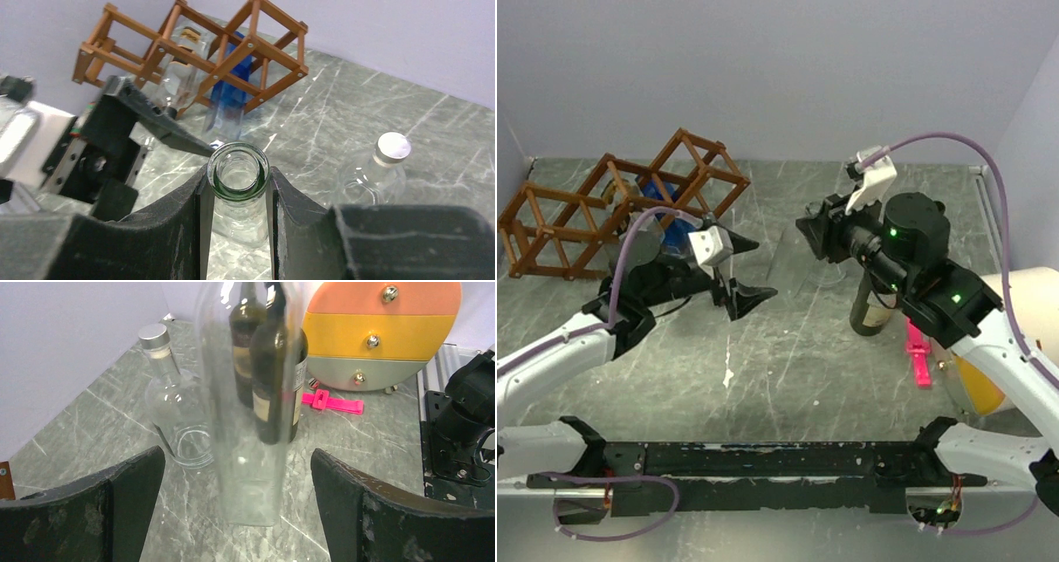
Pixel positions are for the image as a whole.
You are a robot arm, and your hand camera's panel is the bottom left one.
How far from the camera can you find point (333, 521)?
0.113 meters

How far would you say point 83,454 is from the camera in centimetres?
46.5

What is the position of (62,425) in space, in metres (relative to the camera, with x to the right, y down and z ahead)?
(-0.380, 0.005, 0.514)

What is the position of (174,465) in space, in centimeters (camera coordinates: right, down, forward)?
(-12.6, 7.3, 43.8)

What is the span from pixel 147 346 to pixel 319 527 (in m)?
0.326

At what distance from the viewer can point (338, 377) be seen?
0.484 m

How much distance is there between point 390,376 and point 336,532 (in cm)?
43.6

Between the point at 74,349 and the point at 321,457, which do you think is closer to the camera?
the point at 321,457

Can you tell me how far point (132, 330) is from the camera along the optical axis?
680mm

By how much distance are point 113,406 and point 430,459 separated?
2.012ft

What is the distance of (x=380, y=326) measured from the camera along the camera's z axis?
394 millimetres

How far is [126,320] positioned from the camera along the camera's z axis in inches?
25.75

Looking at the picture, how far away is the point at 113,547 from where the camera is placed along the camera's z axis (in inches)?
3.58

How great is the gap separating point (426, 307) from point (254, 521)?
1.322 feet

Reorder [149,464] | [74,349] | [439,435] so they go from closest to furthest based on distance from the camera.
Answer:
[149,464] → [439,435] → [74,349]

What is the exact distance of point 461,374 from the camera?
0.355 metres

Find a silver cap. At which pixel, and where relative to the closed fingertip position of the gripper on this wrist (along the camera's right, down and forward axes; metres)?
(154, 337), offset (-0.094, -0.111, 0.121)

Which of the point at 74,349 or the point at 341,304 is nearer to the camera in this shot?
the point at 341,304
